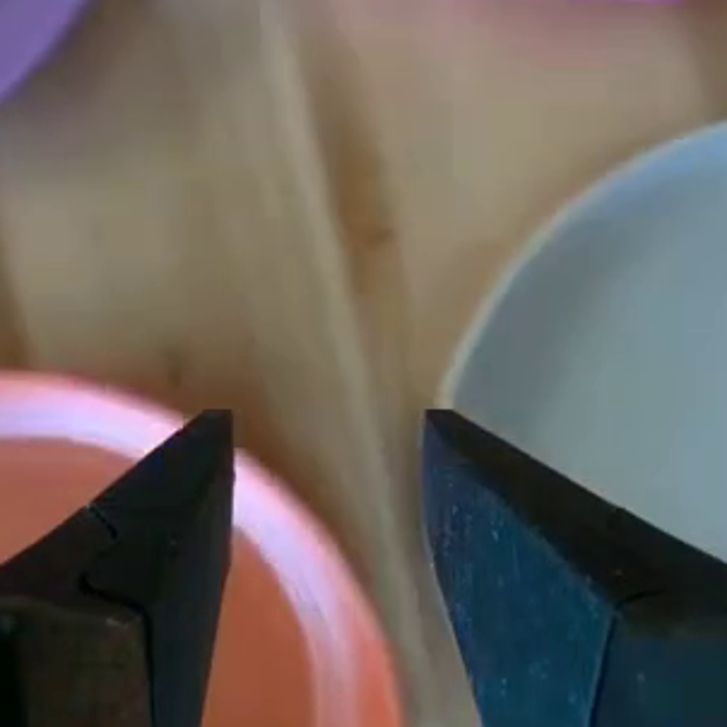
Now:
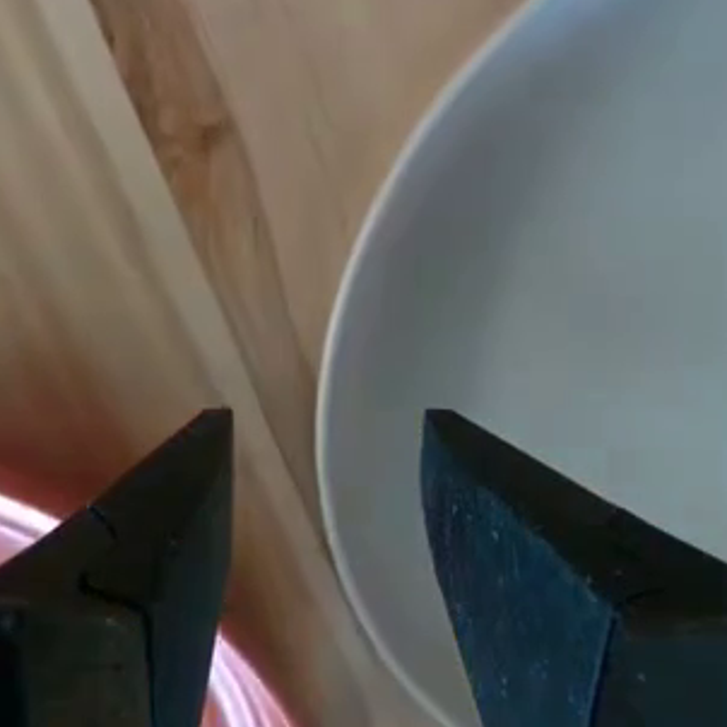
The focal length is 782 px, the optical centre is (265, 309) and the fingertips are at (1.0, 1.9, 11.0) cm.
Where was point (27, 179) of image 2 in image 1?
[250, 248]
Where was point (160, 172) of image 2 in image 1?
[341, 255]
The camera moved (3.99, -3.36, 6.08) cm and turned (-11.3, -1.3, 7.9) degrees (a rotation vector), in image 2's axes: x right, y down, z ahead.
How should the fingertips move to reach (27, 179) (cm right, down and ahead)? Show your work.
Same point in image 1: (250, 248)
Lens distortion: small
With the camera's turn undone = (250, 248) rotated by (11.3, 1.3, -7.9) degrees = (248, 90)
Parallax in x = 248 − 27 = 221 px
Pixels from centre = 248 − 265 = -17 px
Depth = (focal length × move right − pixels from centre × move ahead) ÷ parallax = (782 × 3.99 − (-17) × 6.08) ÷ 221 = (3120.18 − (-103.36)) ÷ 221 = 3223.54 ÷ 221 = 14.6 cm
Right of the camera = (x − centre x) × depth ÷ focal length = (27 − 265) × 14.6 ÷ 782 = -4.4 cm
Down from the camera = (y − centre y) × depth ÷ focal length = (179 − 309) × 14.6 ÷ 782 = -2.4 cm
From the fingertips = (right, down, depth) − fingertips = (-4.4, -2.4, 14.6) − (1.0, 1.9, 11.0) = (-5.4, -4.3, 3.6) cm
Would closing now pinch that exact spot? no
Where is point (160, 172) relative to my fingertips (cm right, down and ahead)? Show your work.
Same point in image 1: (341, 255)
Lens distortion: small
With the camera's turn undone = (341, 255) rotated by (11.3, 1.3, -7.9) degrees = (343, 84)
Parallax in x = 343 − 160 = 183 px
Pixels from centre = 343 − 265 = 78 px
Depth = (focal length × move right − pixels from centre × move ahead) ÷ parallax = (782 × 3.99 − 78 × 6.08) ÷ 183 = (3120.18 − 474.24) ÷ 183 = 2645.94 ÷ 183 = 14.5 cm
Right of the camera = (x − centre x) × depth ÷ focal length = (160 − 265) × 14.5 ÷ 782 = -1.9 cm
Down from the camera = (y − centre y) × depth ÷ focal length = (172 − 309) × 14.5 ÷ 782 = -2.5 cm
From the fingertips = (right, down, depth) − fingertips = (-1.9, -2.5, 14.5) − (1.0, 1.9, 11.0) = (-2.9, -4.4, 3.5) cm
Would closing now pinch that exact spot? no
